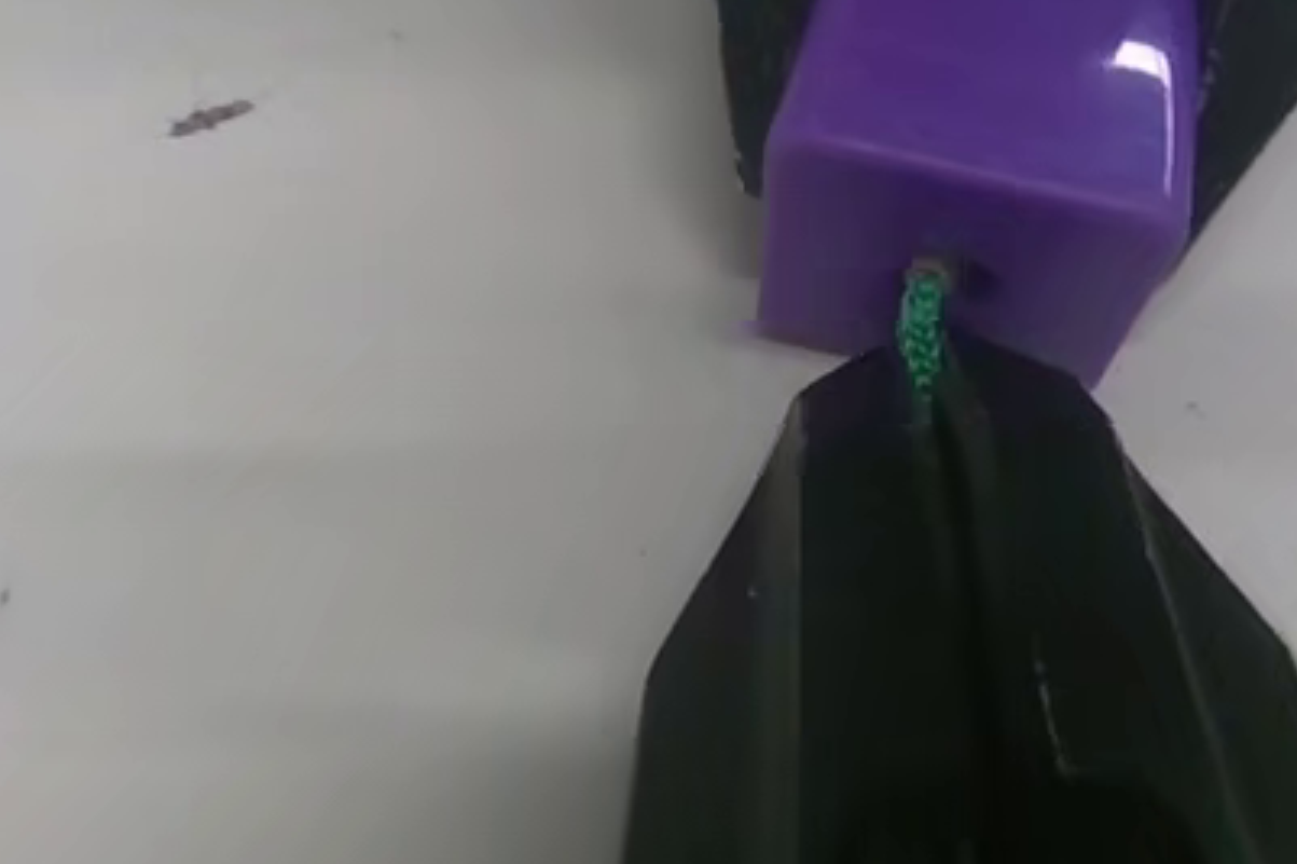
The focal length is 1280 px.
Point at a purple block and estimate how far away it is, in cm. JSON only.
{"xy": [991, 92], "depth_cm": 9.3}
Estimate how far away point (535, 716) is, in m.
0.094
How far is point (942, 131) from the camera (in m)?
0.091
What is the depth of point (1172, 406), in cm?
10.9
